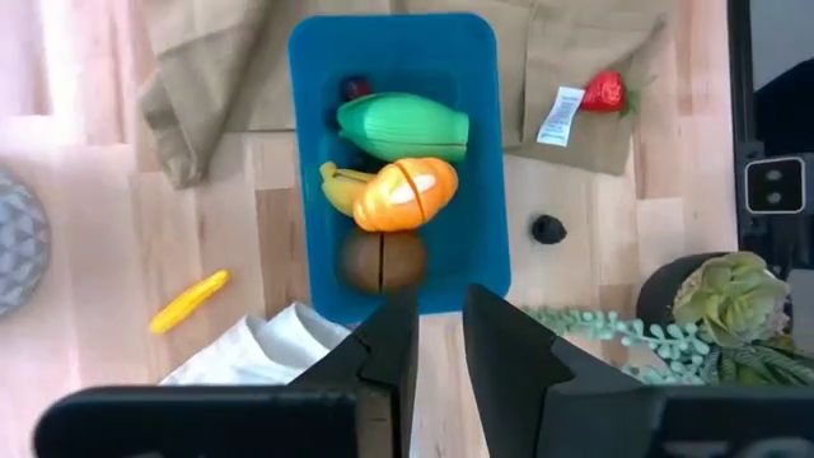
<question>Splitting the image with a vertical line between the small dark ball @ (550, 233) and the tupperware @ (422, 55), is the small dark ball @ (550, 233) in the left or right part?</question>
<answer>right</answer>
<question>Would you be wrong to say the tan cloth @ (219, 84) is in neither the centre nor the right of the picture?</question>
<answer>no</answer>
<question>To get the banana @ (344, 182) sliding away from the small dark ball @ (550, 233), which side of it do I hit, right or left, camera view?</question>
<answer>right</answer>
